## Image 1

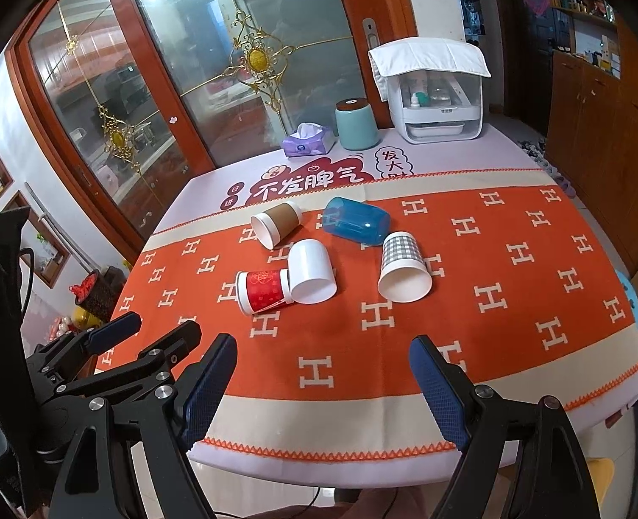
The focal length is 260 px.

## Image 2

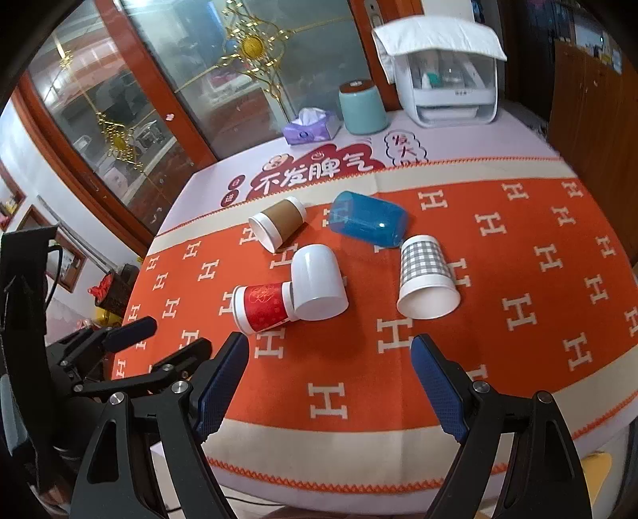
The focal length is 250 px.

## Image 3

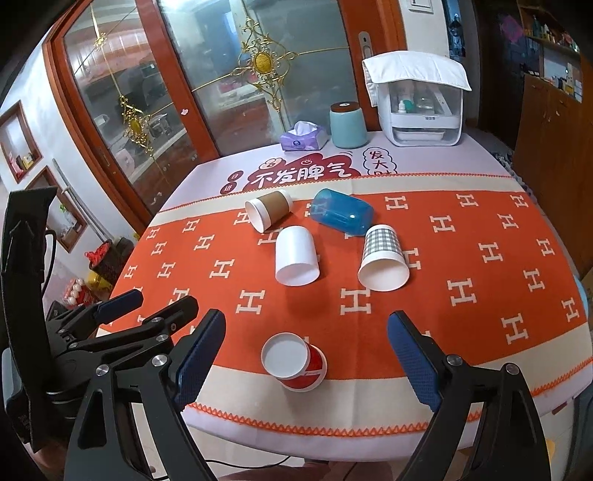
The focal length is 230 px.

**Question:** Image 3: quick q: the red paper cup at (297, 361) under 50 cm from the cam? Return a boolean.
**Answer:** true

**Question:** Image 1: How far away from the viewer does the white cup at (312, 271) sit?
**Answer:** 37.6 cm

